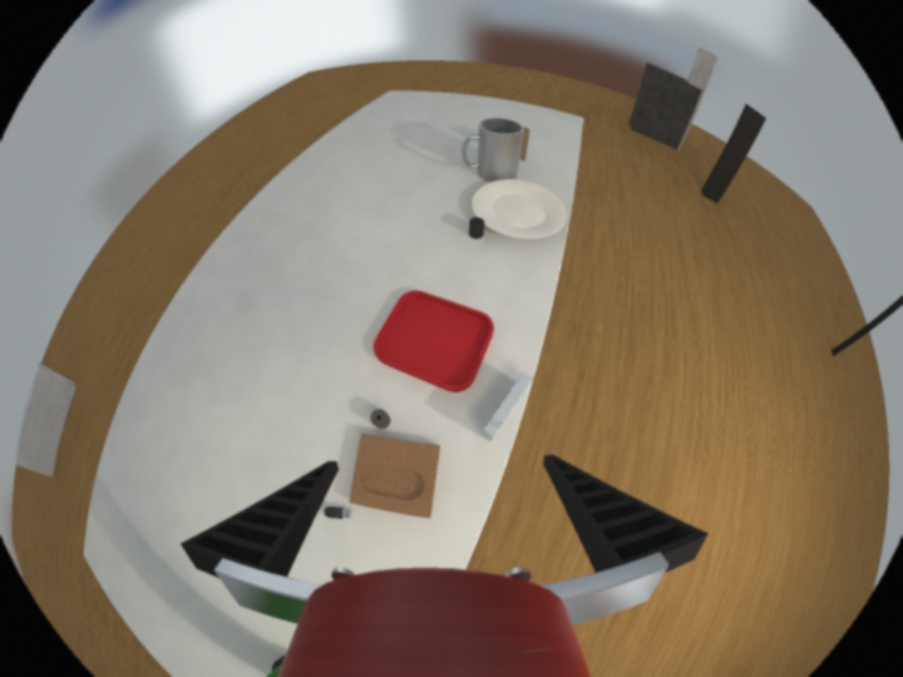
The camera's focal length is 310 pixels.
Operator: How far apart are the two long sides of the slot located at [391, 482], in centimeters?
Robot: 3.8
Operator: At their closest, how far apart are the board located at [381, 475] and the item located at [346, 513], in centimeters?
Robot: 0.9
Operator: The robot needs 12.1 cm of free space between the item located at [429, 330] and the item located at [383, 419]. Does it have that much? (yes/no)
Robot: no
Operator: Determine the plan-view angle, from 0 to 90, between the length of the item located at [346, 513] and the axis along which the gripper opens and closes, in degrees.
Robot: 2
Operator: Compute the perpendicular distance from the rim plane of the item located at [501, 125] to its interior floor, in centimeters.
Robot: 12.2
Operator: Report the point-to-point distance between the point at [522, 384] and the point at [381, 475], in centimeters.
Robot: 20.7
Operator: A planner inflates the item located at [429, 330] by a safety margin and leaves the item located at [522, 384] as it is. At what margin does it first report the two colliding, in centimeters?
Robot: 4.9
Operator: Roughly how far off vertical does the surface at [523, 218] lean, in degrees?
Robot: 90
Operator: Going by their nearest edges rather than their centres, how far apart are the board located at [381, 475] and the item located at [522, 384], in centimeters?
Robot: 5.3
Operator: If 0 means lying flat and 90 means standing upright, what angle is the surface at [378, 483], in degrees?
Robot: 0
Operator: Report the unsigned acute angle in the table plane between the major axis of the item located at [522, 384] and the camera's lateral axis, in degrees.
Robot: 53
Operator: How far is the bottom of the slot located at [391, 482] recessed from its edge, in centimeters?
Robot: 0.5
